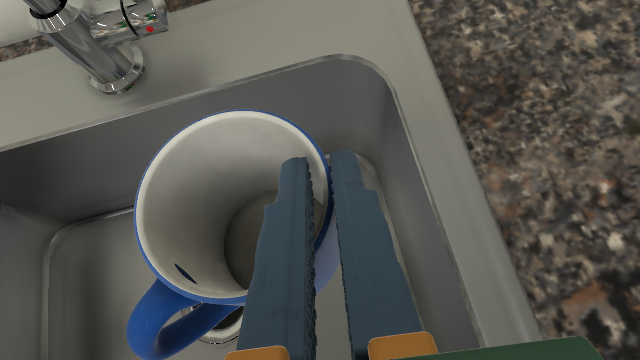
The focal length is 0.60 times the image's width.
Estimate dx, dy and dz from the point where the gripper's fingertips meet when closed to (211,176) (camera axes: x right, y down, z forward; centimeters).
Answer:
(-5.6, 0.2, 3.1)

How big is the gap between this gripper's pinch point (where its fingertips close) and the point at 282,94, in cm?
21.5

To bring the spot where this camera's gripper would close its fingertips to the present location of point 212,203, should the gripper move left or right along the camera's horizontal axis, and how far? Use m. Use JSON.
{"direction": "left", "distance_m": 0.059}

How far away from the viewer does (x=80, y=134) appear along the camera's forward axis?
35.4cm

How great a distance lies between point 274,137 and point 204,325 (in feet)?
0.337

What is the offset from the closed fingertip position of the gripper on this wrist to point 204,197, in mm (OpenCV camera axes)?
(-61, 13, 36)

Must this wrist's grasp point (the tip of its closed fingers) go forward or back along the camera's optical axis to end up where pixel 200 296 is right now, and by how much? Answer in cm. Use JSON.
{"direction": "back", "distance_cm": 2.9}

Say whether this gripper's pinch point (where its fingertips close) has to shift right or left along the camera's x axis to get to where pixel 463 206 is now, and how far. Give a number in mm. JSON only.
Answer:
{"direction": "right", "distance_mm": 102}

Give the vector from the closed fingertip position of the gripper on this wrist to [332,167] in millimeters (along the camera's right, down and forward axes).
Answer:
(5, -1, -18)

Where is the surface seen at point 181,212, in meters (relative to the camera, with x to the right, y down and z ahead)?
(-0.066, 0.016, 0.186)

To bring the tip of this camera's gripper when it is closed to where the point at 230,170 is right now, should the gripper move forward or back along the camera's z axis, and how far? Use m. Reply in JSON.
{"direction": "forward", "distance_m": 0.039}

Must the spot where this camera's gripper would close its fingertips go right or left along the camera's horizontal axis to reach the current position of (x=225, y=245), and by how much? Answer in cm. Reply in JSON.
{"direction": "left", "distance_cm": 5.8}

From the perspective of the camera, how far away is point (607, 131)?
28.4cm

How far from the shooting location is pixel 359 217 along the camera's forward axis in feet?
0.375

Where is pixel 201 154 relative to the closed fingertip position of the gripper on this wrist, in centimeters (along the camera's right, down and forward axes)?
(-5.5, -0.8, 1.3)

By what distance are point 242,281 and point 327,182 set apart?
11.0 centimetres

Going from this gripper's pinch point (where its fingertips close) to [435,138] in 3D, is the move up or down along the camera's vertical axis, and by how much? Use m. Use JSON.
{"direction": "up", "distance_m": 0.028}

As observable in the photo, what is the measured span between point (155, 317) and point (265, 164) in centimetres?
9.4

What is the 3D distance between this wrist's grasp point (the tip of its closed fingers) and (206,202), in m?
0.074

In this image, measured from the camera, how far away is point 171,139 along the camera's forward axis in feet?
0.536
